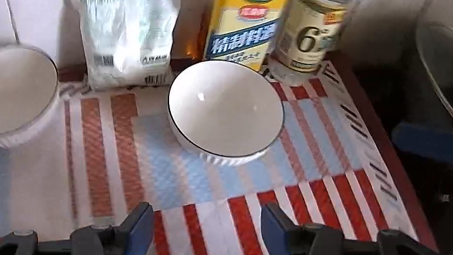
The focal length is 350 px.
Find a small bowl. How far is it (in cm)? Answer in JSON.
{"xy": [224, 110], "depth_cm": 38.0}
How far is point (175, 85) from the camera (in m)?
0.348
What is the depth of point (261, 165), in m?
0.381
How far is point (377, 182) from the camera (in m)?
0.393
